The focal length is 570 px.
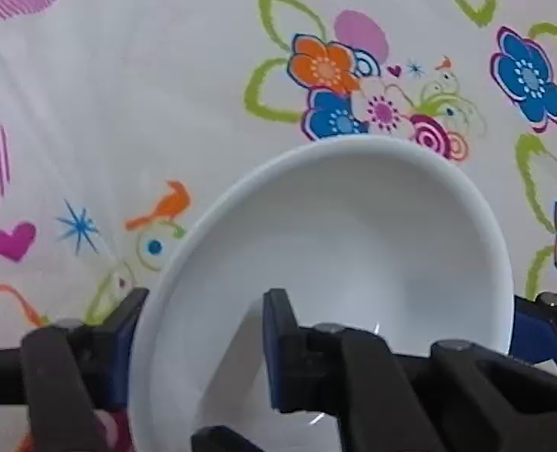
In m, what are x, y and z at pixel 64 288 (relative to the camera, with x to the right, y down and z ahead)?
(-0.076, 0.024, 0.195)

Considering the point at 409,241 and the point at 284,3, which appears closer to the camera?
the point at 409,241

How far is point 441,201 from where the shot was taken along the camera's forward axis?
6.10 inches

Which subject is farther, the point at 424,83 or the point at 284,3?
the point at 424,83

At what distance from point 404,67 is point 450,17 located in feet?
0.234

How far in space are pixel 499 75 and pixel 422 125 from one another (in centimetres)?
9.6

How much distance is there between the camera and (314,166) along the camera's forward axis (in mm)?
142

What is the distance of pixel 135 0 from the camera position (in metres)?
0.237

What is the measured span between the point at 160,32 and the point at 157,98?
0.033 metres

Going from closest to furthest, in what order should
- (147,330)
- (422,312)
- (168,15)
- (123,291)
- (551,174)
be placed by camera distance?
(147,330) < (422,312) < (123,291) < (168,15) < (551,174)

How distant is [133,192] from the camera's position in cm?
21.6

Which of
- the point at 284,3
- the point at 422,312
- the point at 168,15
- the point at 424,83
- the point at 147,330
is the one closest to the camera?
the point at 147,330

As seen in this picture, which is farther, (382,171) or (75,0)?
(75,0)

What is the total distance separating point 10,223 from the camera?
191 mm

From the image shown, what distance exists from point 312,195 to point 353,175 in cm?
1.2

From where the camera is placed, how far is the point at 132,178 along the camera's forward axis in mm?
218

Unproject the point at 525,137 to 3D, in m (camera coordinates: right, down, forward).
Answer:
(0.161, -0.054, 0.347)

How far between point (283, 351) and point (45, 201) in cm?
12.8

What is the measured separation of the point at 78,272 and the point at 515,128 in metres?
0.279

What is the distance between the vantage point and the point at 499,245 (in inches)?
6.18

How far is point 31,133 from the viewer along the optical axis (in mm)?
202

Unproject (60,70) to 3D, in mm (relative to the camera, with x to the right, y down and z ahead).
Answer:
(-88, -61, 213)

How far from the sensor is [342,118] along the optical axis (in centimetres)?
27.7
